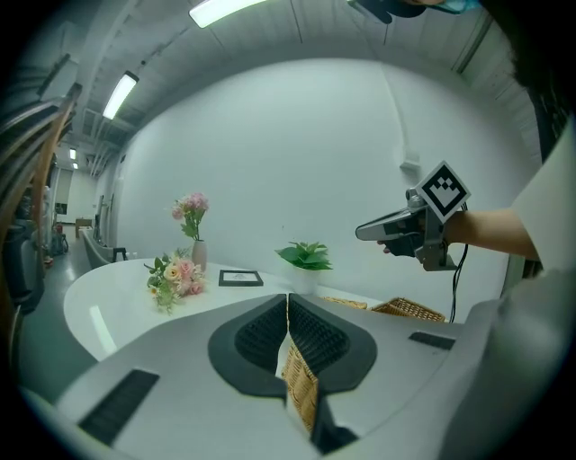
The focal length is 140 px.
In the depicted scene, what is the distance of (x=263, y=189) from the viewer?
0.613 meters

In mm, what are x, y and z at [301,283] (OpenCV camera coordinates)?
(43, 184, 437)

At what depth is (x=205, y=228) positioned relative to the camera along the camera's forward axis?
2.265ft

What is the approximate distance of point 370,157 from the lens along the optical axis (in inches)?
19.76

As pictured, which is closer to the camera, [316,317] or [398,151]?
[316,317]

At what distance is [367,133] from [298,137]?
328 mm

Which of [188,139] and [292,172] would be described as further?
[188,139]

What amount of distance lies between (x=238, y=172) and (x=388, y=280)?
86.1cm

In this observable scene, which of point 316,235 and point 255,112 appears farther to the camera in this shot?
point 255,112

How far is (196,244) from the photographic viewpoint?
17.34 inches

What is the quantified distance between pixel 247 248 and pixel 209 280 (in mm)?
235

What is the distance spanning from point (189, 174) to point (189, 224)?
563 mm

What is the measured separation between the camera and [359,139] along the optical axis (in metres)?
0.512

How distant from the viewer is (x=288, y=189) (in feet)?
1.916

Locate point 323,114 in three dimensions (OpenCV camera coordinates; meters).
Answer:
(0.176, -0.571, 0.552)

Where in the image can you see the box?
(409,309)

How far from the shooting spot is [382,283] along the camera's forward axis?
1.578 feet

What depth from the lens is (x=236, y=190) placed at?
2.127ft
